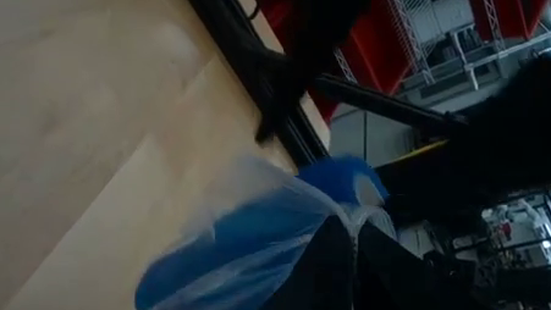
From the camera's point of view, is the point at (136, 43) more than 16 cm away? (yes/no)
yes
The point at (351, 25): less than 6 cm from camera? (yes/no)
no
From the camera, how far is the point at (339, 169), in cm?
13 cm
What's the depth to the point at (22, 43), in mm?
244 mm
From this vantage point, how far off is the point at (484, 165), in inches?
4 in
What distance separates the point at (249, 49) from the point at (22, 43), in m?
0.24 m
